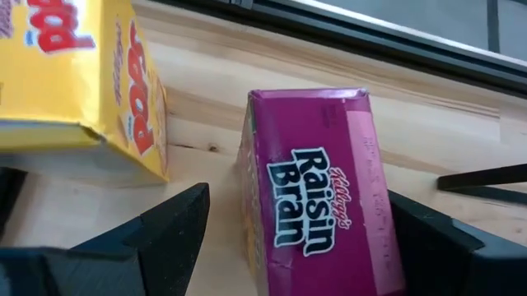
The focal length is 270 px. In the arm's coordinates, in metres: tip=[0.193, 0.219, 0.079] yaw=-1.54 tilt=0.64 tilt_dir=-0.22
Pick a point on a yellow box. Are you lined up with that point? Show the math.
Yellow box: pixel (82, 74)
Spot straight below the gripper: (289, 196)
Error right in the image ≈ -0.069 m
Error up in the image ≈ 0.030 m
Image right, in the arm's axes = (cos(yaw), sin(yaw)) = (cos(-1.54), sin(-1.54)) = (0.031, -1.000)
Image up, in the arm's axes = (-sin(yaw), cos(yaw)) = (1.000, 0.031)
Move = error right × image right + error up × image up = -0.069 × (0.031, -1.000) + 0.030 × (1.000, 0.031) = (0.028, 0.070) m
New position = tip + move = (0.193, 0.219) + (0.028, 0.070) = (0.221, 0.289) m
Distance to move = √(0.028² + 0.070²) = 0.075 m
Lined up (within 0.02 m)? 0.075 ≥ 0.02, so no
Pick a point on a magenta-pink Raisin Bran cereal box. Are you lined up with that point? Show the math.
Magenta-pink Raisin Bran cereal box: pixel (320, 189)
Spot straight below the gripper: (289, 196)
Error right in the image ≈ 0.000 m
Error up in the image ≈ -0.001 m
Image right, in the arm's axes = (cos(yaw), sin(yaw)) = (cos(-1.54), sin(-1.54)) = (0.031, -1.000)
Image up, in the arm's axes = (-sin(yaw), cos(yaw)) = (1.000, 0.031)
Move = error right × image right + error up × image up = 0.000 × (0.031, -1.000) + (-0.001) × (1.000, 0.031) = (-0.001, 0.000) m
New position = tip + move = (0.193, 0.219) + (-0.001, 0.000) = (0.192, 0.219) m
Distance to move = √((-0.001)² + 0.000²) = 0.001 m
Lined up (within 0.02 m)? 0.001 < 0.02, so yes
